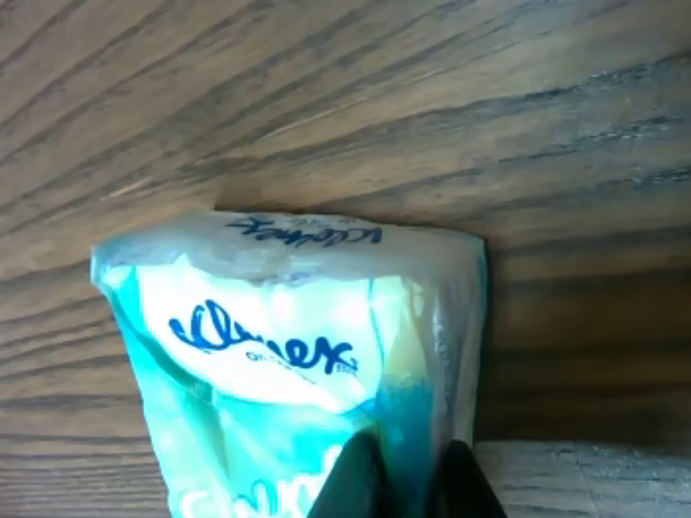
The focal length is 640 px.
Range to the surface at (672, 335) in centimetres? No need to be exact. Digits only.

8

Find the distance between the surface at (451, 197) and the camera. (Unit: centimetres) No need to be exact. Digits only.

9

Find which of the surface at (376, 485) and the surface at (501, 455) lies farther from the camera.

surface at (501, 455)

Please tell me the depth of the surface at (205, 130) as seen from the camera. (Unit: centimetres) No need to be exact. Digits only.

11

